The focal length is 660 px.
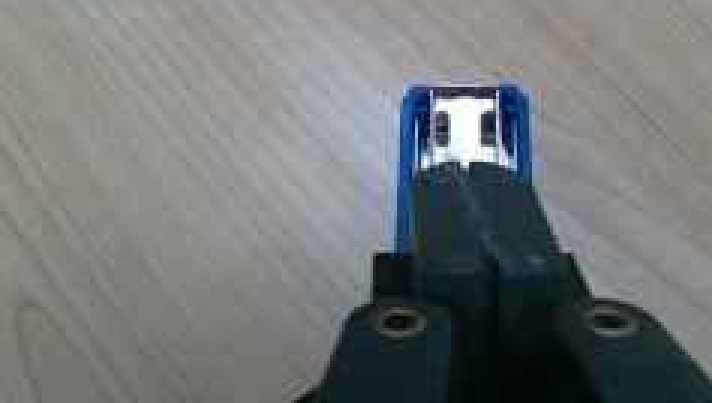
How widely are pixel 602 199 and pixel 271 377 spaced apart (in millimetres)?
87

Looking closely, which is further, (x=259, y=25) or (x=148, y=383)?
(x=259, y=25)

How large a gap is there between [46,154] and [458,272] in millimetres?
139

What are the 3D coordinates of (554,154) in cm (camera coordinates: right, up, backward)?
(5.0, 1.2, -16.1)

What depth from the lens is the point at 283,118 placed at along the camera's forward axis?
0.176 metres

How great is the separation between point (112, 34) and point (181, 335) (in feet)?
0.318

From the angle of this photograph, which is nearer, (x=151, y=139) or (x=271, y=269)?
(x=271, y=269)

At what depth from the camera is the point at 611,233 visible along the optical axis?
14.9 cm

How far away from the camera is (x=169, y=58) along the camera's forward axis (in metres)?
0.190

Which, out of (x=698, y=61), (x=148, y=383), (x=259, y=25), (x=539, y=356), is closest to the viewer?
(x=539, y=356)

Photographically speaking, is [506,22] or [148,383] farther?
[506,22]

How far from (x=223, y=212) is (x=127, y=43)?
66 mm

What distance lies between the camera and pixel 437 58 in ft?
0.587

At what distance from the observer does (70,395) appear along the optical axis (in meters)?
0.149

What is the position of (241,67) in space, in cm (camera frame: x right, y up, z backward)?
(-3.1, 3.8, -18.6)

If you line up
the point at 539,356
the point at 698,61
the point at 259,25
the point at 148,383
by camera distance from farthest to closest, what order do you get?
the point at 259,25 > the point at 698,61 > the point at 148,383 > the point at 539,356

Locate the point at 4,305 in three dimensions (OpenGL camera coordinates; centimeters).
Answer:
(-8.2, -2.4, -16.1)

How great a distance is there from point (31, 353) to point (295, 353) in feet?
0.198

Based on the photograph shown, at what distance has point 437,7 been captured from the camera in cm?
18.7

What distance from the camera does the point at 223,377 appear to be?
0.479ft

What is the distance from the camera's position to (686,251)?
14.5 cm

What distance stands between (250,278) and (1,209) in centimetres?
6.9

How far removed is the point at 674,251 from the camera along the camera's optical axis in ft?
0.476
